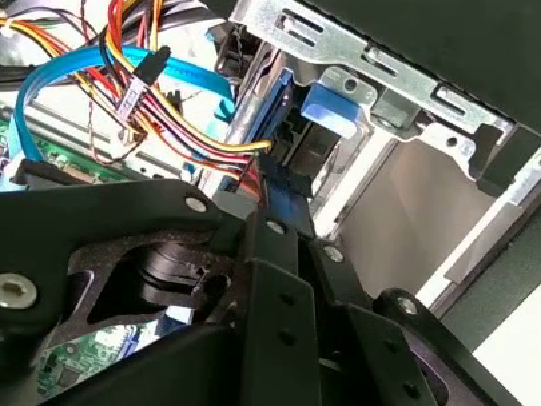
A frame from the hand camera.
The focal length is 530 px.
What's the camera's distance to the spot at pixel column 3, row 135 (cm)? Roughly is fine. 32
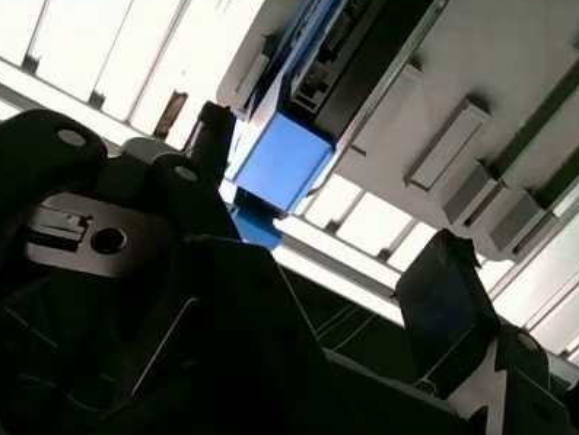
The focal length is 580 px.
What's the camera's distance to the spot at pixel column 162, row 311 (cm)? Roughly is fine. 9
